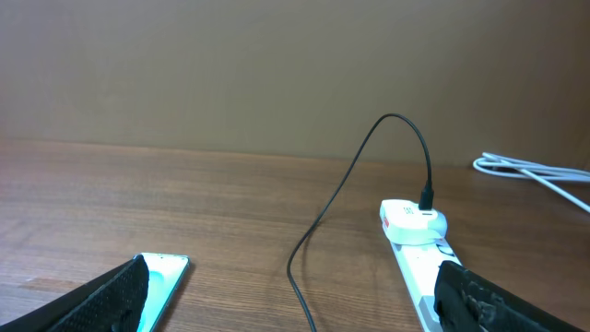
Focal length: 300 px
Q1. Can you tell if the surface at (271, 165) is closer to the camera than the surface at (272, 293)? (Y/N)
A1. N.

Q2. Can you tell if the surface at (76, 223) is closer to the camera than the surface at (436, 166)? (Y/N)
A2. Y.

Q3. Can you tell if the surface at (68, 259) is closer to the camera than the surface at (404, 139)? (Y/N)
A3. Y.

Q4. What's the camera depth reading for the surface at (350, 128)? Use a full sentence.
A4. The estimated depth of the surface at (350, 128) from the camera is 60.4 cm.

